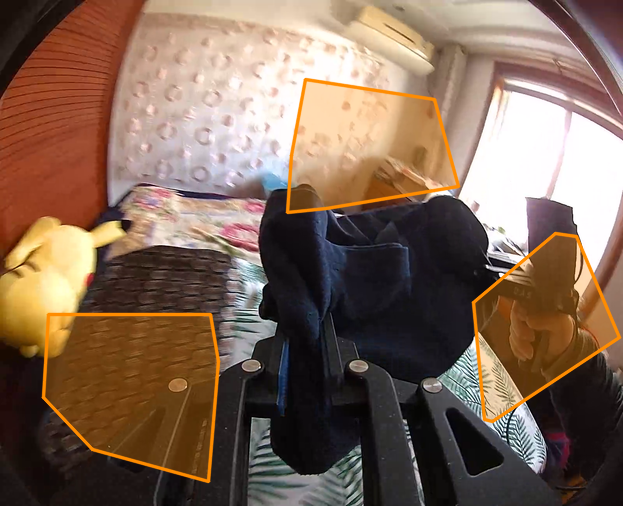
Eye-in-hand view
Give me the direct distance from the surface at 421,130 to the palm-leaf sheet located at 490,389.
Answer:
2389 millimetres
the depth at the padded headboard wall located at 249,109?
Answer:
1536 millimetres
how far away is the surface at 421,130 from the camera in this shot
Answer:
1930 millimetres
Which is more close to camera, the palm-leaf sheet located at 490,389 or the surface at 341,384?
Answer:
The surface at 341,384
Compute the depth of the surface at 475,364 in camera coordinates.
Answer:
344 millimetres
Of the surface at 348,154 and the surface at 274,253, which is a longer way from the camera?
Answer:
The surface at 348,154
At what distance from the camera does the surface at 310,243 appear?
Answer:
104 millimetres
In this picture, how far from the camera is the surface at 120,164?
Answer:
1422 millimetres
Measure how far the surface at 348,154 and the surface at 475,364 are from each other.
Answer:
1955 millimetres
